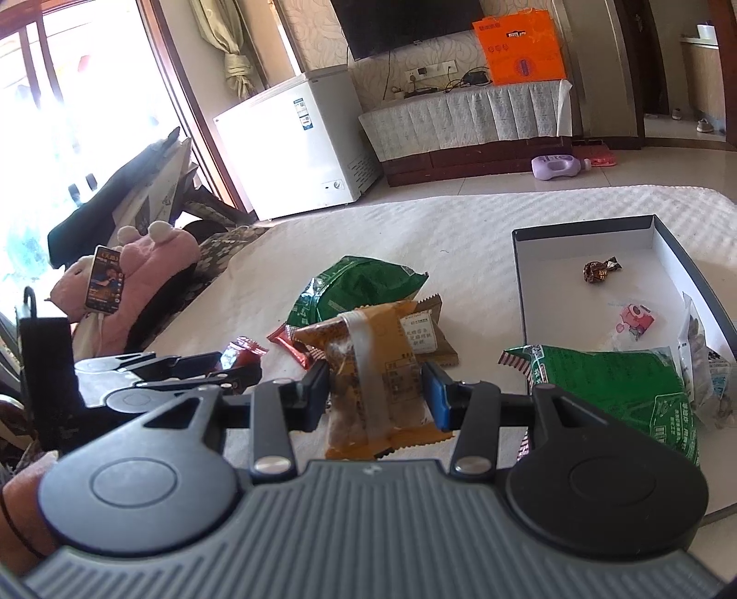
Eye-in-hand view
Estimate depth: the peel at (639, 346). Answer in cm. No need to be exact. no peel visible
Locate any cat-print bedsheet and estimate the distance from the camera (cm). no cat-print bedsheet visible
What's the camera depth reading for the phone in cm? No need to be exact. ~52 centimeters
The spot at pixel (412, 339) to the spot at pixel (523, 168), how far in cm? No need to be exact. ~180 centimeters
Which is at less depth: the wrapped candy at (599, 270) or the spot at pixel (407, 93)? the wrapped candy at (599, 270)
